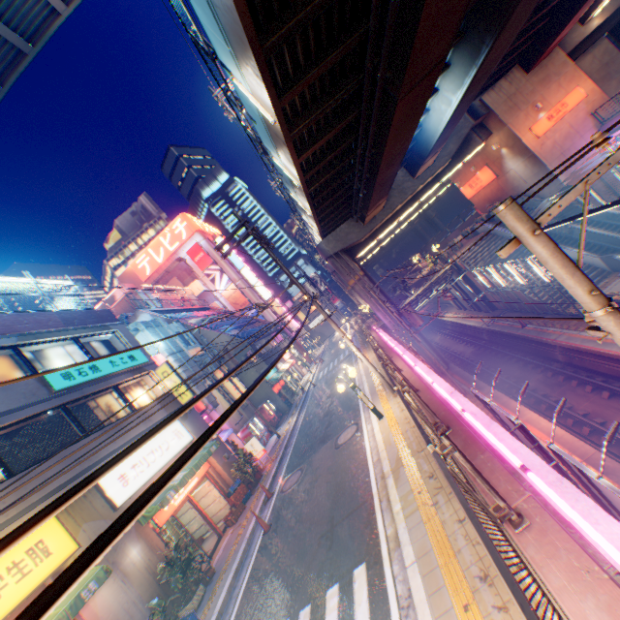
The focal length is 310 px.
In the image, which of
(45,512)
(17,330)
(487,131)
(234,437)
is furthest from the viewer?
(487,131)

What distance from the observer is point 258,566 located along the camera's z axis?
9727mm

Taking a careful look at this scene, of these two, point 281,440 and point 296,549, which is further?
point 281,440

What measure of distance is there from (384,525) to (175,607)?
746cm

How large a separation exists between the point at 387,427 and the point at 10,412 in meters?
12.4

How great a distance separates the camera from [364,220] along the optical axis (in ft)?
81.3

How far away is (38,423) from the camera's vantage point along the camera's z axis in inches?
439

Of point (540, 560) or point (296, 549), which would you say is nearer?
point (540, 560)

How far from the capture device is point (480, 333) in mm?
29688

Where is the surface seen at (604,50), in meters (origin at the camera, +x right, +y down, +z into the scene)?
(24.81, -21.80, 26.08)

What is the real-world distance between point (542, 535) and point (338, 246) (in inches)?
963

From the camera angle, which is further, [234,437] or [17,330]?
[234,437]

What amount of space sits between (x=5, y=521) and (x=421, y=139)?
25988 millimetres

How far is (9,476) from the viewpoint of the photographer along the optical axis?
898 cm

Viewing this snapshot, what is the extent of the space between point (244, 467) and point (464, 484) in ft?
51.8

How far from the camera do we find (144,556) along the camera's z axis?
10.5 m

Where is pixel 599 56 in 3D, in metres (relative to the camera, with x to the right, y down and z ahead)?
(24.38, -21.36, 26.14)

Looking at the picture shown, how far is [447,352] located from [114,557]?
31.0 m

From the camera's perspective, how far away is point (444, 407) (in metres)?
6.85

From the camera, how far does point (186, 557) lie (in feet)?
36.4

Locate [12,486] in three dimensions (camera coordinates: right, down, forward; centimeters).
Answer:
(-841, 499, 875)

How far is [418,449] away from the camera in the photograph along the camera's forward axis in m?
8.15

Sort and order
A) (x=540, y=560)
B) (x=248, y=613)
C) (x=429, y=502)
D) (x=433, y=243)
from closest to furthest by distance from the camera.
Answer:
1. (x=540, y=560)
2. (x=429, y=502)
3. (x=248, y=613)
4. (x=433, y=243)
